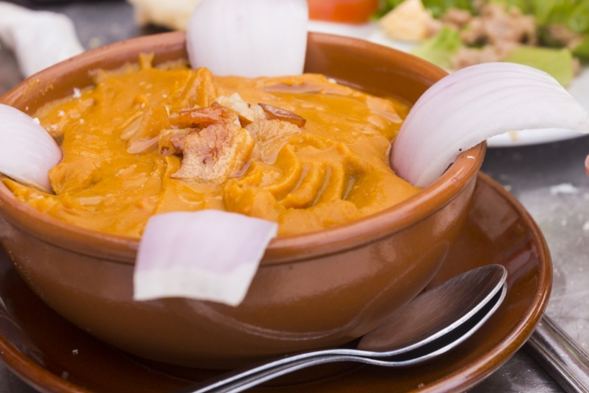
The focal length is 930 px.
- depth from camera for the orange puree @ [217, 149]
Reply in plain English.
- The camera sees the orange puree @ [217, 149] at a depth of 12 inches.
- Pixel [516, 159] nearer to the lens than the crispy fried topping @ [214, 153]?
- no
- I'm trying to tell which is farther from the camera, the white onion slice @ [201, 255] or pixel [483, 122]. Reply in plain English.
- In this photo, of the white onion slice @ [201, 255] and pixel [483, 122], the more distant one is pixel [483, 122].
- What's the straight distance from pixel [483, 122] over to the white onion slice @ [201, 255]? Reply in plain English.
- The Euclidean distance from pixel [483, 122] to the white onion slice @ [201, 255] measures 4 inches.
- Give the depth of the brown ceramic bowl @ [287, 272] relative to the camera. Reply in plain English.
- The distance between the lens and the brown ceramic bowl @ [287, 272] is 10 inches.
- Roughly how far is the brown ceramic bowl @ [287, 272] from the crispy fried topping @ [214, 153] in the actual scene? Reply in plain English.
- The crispy fried topping @ [214, 153] lies at a distance from the brown ceramic bowl @ [287, 272] of about 2 inches.
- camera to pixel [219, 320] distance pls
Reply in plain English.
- From the lens, pixel [219, 320] is about 10 inches away.
